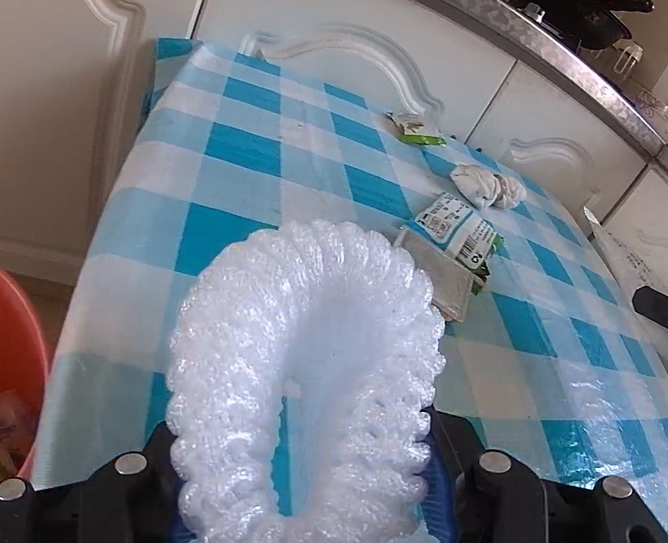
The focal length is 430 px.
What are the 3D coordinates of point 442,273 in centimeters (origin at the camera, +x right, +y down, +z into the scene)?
(7.4, 0.1, 28.1)

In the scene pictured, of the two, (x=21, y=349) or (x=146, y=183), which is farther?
(x=21, y=349)

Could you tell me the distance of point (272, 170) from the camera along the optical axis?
294mm

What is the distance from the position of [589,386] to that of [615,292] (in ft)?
0.89

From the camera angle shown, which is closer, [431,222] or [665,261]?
[431,222]

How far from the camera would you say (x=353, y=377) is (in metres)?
0.09

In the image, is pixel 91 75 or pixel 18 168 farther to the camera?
pixel 18 168

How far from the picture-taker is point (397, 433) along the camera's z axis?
0.274ft

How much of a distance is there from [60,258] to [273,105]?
1.663 feet

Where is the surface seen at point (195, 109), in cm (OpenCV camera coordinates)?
(-11.0, -13.1, 31.2)

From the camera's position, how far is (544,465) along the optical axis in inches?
8.35

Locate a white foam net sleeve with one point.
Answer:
[303,411]

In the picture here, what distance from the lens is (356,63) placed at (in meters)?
0.49

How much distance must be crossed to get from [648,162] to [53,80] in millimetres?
1021

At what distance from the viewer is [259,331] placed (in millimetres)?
88

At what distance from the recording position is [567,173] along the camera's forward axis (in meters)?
0.67

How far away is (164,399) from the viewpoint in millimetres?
148

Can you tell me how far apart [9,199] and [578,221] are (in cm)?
103.7

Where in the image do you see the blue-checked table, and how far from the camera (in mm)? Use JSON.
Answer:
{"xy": [251, 182], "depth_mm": 272}
